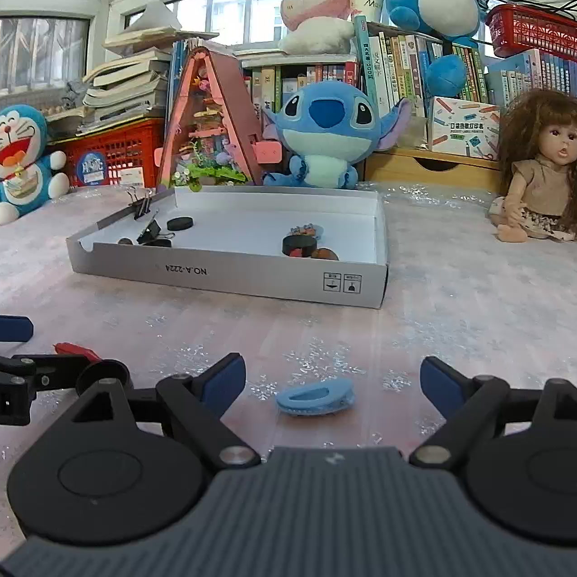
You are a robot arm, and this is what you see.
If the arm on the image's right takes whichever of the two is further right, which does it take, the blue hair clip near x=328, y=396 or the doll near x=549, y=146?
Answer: the doll
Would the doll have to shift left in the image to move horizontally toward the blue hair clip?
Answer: yes
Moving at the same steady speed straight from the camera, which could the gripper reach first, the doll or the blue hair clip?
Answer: the blue hair clip
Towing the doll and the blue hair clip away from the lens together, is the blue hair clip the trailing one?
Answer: yes
